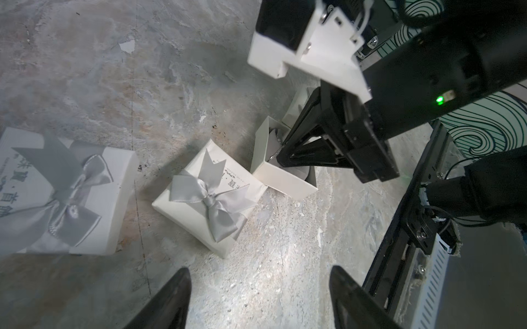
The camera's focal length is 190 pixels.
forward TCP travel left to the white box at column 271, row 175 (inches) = 4.3
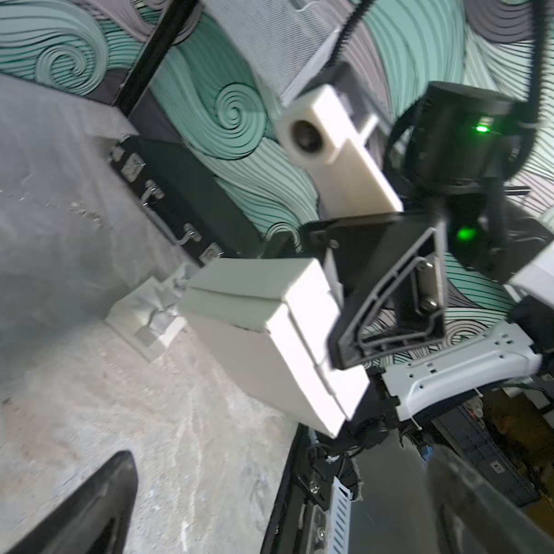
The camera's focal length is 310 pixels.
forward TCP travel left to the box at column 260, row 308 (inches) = 2.0
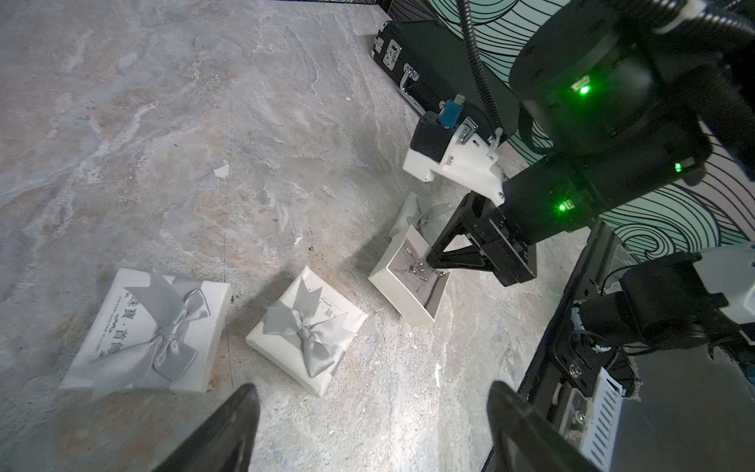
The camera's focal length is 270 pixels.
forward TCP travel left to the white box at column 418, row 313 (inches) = 6.0
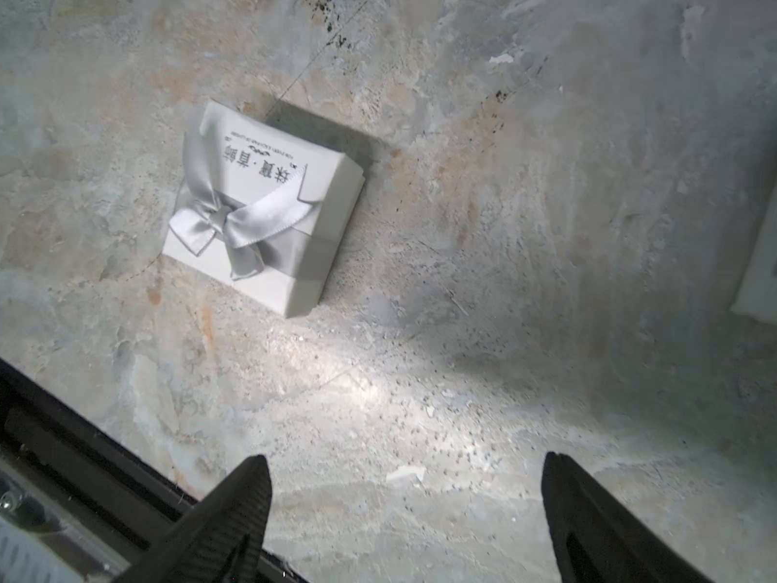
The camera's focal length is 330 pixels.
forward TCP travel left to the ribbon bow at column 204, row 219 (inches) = 3.5
